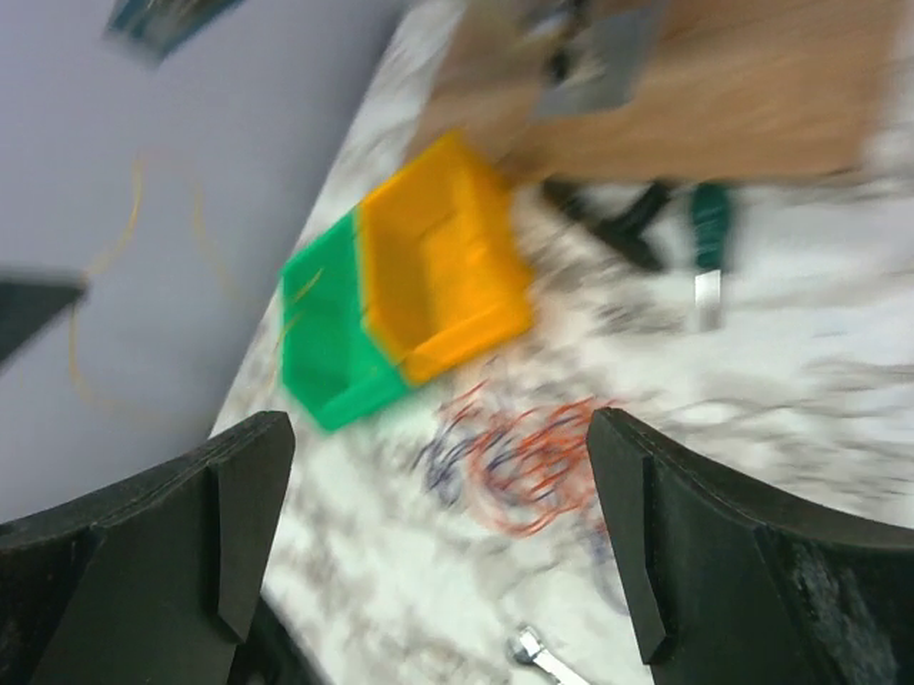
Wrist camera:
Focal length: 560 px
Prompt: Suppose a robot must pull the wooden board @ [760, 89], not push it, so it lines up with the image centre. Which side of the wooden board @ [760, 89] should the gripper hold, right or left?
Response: left

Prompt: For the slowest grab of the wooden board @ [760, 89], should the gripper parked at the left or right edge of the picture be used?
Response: left

